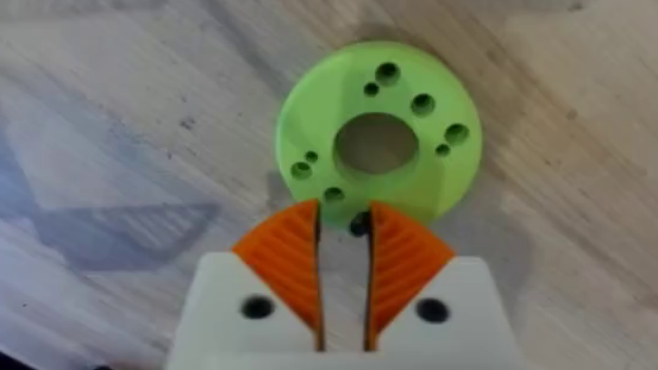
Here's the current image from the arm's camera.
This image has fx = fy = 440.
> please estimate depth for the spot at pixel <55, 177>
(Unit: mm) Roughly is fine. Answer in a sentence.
I'd say 231 millimeters.
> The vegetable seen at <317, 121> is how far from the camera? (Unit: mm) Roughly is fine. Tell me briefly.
About 184 millimeters from the camera.
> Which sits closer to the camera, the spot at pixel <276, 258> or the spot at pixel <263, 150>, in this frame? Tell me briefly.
The spot at pixel <276, 258>, it seems.
